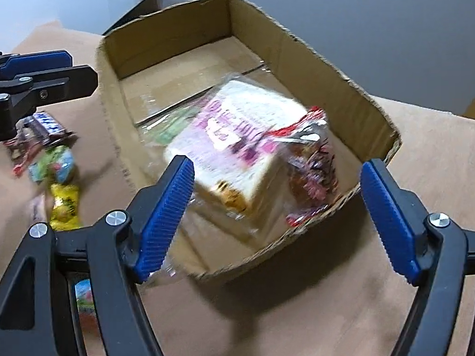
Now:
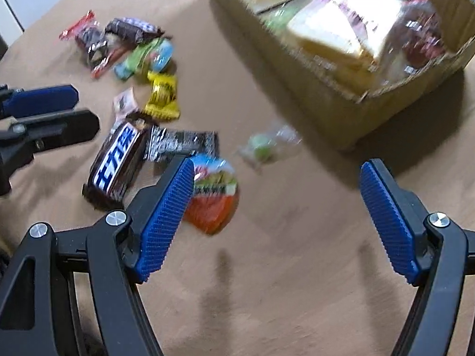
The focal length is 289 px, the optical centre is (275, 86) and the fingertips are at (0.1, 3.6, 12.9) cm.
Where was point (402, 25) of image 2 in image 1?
[285, 158]
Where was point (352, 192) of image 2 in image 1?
[225, 322]
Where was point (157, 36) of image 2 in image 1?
[64, 137]
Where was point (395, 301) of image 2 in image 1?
out of view
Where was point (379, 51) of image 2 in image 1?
[253, 194]
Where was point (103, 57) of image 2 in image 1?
[21, 154]
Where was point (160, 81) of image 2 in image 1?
[62, 195]
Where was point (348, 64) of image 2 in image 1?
[217, 206]
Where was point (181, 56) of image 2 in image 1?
[83, 164]
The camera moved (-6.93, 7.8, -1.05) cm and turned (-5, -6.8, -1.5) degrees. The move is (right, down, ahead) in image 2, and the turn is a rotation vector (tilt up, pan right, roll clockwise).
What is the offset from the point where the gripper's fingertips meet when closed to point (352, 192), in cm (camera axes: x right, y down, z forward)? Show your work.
In image 1: (225, 322)
Lens distortion: too large to triangulate
Depth ≈ 17.2 cm
Right of the camera ≈ 5.0 cm
Down from the camera ≈ 6.8 cm
From the fingertips = (right, down, depth) - fingertips = (5.0, 6.8, 17.2) - (0.1, 3.6, 12.9) = (4.9, 3.2, 4.3) cm
Would the fingertips close on that exact spot? no
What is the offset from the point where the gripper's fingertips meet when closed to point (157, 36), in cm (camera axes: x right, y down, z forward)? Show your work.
In image 1: (64, 137)
Lens distortion: too large to triangulate
Depth ≈ 27.1 cm
Right of the camera ≈ -11.9 cm
Down from the camera ≈ -5.1 cm
From the fingertips = (right, down, depth) - fingertips = (-11.9, -5.1, 27.1) - (0.1, 3.6, 12.9) = (-12.0, -8.7, 14.2) cm
Would the fingertips close on that exact spot? no
